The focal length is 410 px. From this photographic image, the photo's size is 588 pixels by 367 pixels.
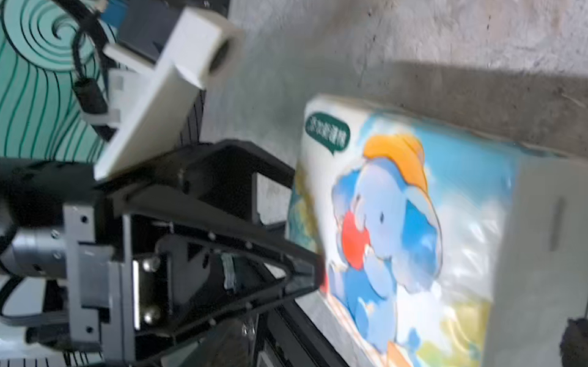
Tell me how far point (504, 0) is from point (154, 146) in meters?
0.183

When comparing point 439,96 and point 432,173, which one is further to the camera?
point 439,96

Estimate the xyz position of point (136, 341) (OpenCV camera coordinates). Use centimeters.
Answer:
(-6.1, 5.9, 20.5)

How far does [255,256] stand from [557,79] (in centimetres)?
15.0

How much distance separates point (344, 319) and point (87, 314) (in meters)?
0.108

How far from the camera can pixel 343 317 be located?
7.36 inches

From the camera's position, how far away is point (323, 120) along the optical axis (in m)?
0.202

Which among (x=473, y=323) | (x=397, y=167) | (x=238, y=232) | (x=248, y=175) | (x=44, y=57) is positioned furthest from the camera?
(x=44, y=57)

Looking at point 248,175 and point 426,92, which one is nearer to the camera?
point 426,92

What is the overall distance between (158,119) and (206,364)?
14.3 cm

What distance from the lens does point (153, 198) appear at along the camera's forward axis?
0.198 metres

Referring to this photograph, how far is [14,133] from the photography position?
0.669 m

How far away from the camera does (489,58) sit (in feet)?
0.581

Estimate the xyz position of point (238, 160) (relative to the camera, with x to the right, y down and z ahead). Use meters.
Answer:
(-0.031, -0.015, 0.266)

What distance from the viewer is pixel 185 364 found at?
9.3 centimetres

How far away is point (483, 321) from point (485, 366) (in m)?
0.012

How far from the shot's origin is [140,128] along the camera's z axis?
20.7 cm

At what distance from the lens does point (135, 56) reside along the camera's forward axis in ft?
0.678

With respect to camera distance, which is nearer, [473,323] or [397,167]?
[473,323]

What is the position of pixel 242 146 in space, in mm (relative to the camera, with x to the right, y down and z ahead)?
(-29, -22, 268)

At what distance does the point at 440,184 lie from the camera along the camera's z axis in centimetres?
13.1

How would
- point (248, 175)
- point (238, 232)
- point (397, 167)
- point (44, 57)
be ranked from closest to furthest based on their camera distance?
point (397, 167) < point (238, 232) < point (248, 175) < point (44, 57)

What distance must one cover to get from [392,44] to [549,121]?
0.120 m
